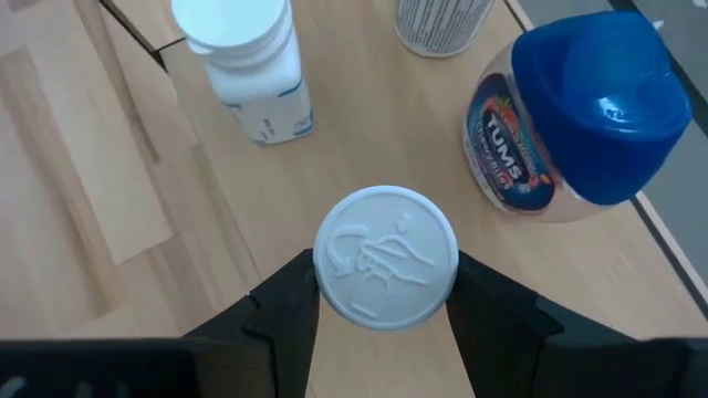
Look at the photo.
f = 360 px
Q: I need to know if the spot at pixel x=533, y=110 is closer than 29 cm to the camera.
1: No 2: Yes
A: 2
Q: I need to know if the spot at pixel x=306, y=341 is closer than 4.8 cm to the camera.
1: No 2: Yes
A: 1
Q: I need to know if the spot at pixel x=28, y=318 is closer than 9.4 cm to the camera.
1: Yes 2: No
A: 2
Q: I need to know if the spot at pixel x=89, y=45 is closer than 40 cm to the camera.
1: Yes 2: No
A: 1
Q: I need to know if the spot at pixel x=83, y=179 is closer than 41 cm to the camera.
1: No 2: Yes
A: 2
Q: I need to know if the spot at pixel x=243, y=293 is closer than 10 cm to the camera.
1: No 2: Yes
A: 1
